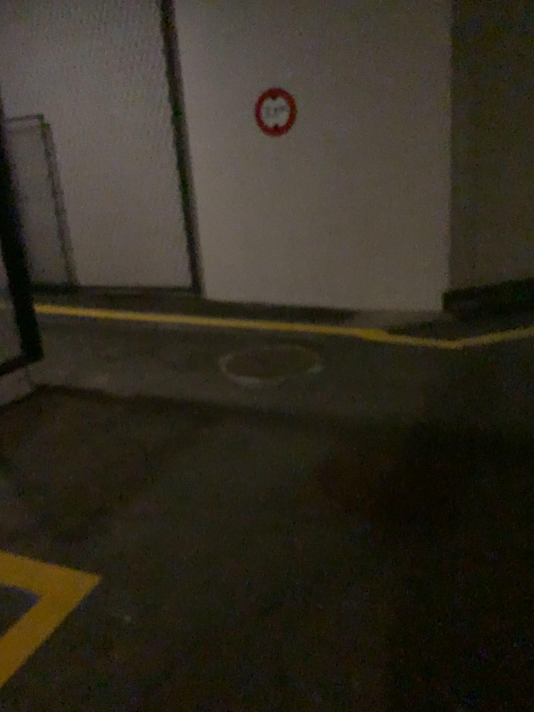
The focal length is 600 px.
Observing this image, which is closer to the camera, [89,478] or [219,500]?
[219,500]

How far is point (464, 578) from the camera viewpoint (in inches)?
85.0

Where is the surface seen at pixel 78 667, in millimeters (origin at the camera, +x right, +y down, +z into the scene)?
(-588, 1000, 1888)

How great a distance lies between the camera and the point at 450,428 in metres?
3.30

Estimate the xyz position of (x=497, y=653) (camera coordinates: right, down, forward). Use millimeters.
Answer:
(706, 929, 1834)

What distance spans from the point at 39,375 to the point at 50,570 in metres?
2.37

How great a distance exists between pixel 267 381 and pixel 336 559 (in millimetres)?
1922

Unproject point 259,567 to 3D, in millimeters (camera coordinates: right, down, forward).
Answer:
(-27, 828, 2279)

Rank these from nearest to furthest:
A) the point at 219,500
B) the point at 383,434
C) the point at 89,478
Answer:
1. the point at 219,500
2. the point at 89,478
3. the point at 383,434

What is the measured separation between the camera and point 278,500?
2713 mm

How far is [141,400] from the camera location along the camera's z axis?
12.9ft

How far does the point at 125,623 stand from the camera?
2.05 meters

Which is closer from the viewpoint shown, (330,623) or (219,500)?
(330,623)

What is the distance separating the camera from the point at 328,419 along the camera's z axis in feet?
11.5

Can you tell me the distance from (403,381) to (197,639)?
95.6 inches

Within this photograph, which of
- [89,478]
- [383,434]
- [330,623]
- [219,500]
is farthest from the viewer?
[383,434]

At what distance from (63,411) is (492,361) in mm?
2899

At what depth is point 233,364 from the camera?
446 centimetres

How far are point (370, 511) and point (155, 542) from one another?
0.91 metres

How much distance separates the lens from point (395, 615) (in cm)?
200

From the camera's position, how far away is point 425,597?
2072 mm

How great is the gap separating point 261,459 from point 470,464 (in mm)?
1027

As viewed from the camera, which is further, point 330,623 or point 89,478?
point 89,478
